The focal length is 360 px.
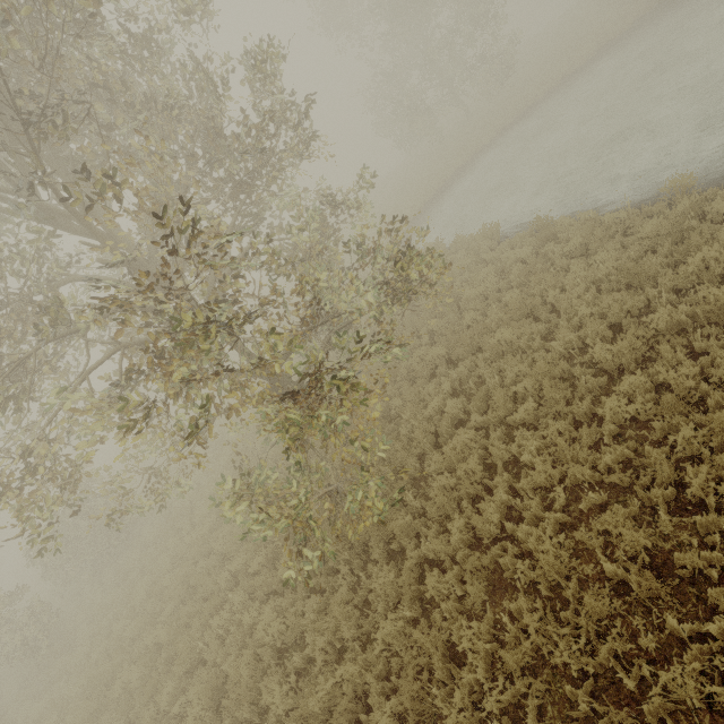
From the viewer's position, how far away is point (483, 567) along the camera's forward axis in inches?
243

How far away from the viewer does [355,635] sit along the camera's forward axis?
669cm

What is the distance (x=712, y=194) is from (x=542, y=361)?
5.82 m

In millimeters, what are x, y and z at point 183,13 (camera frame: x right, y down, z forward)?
(-3659, -7166, 7434)

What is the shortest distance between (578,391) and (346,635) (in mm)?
6288

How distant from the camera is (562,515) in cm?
570

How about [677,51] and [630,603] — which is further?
[677,51]

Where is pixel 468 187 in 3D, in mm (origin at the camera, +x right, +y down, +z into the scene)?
(6137, -10033, 20781)

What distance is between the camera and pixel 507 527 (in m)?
6.12

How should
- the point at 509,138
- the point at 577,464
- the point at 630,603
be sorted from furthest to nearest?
the point at 509,138
the point at 577,464
the point at 630,603

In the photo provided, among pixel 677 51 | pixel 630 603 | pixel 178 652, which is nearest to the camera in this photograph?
pixel 630 603

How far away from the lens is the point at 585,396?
6930 millimetres

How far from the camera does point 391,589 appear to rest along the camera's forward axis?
21.7 ft

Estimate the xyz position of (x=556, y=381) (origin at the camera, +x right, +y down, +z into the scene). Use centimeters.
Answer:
(398, 41, 742)

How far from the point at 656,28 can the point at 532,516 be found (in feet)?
84.5

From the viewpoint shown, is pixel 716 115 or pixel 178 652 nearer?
pixel 178 652

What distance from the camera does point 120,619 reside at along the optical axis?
40.1ft

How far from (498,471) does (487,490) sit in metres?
0.50

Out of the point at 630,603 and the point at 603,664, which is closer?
the point at 603,664

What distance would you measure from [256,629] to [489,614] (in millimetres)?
5937

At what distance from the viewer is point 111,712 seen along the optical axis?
31.1ft

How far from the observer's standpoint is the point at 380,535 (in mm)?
7672
